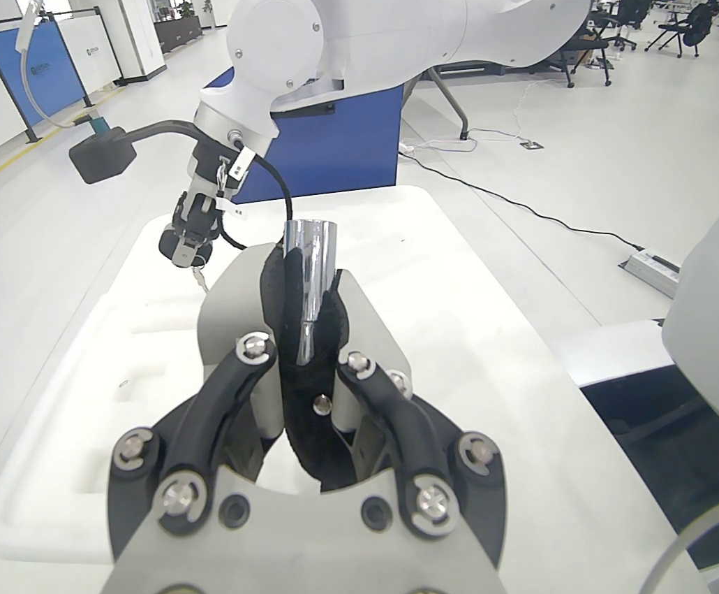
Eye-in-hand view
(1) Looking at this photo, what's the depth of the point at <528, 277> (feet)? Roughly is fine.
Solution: 5ft
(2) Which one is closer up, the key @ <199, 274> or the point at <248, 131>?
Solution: the point at <248, 131>
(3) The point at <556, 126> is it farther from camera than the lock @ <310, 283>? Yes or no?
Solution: yes
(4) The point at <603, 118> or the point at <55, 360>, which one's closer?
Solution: the point at <55, 360>
